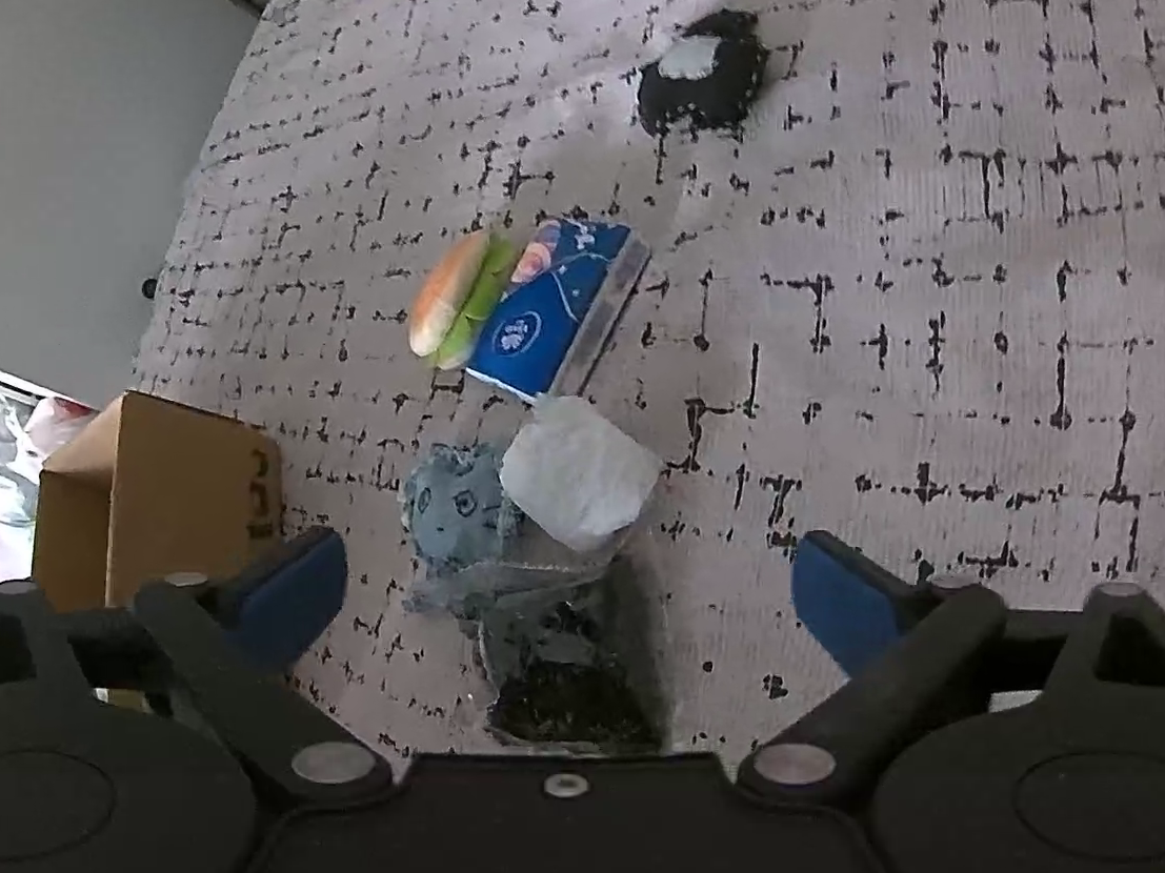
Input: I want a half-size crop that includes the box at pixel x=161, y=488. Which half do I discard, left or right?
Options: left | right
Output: right
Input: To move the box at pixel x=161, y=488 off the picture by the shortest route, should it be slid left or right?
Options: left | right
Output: left
